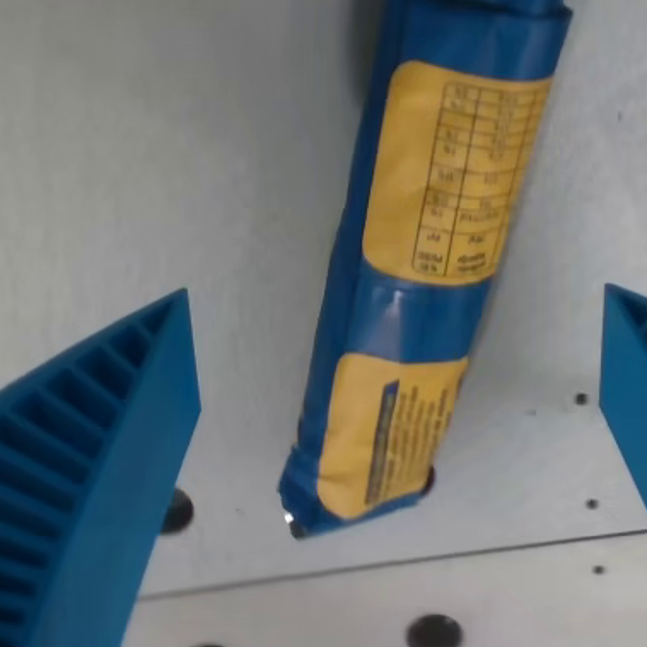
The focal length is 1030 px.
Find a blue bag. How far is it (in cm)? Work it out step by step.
Pixel: (431, 231)
Edges: (341, 222), (498, 262)
Size in pixels = sqrt((498 - 341)^2 + (262 - 222)^2) = 162 px
Physical size ≈ 3.8 cm
Distance from the camera = focal length * physical size / size in pixels = 1030 * 3.8 / 162 = 24.2 cm
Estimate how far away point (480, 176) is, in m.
0.22
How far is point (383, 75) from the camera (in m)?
0.22
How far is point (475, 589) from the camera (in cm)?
31.5
